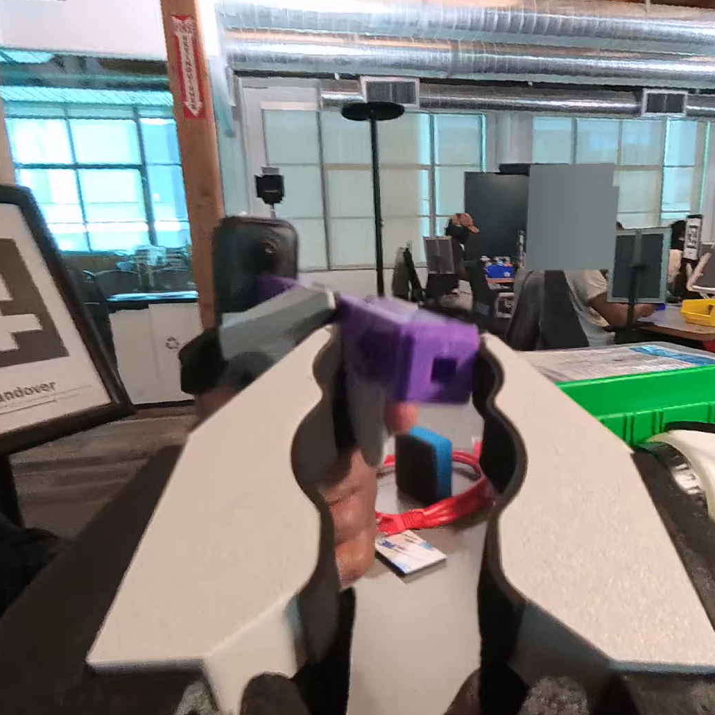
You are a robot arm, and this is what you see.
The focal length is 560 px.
[INFO] viewer distance to pixel 220,571: 74mm
[INFO] camera range to pixel 210,466: 92mm
[INFO] depth order pixel 14,74 vs pixel 526,574 - farther: pixel 14,74
[INFO] pixel 442,295 depth from viewpoint: 4757mm
[INFO] range delta pixel 82,121 minus pixel 261,435: 5123mm
[INFO] line length pixel 82,121 to pixel 220,571: 5977mm
[INFO] pixel 210,466–pixel 261,435 distance: 10mm
[INFO] pixel 526,574–pixel 14,74 distance: 5697mm
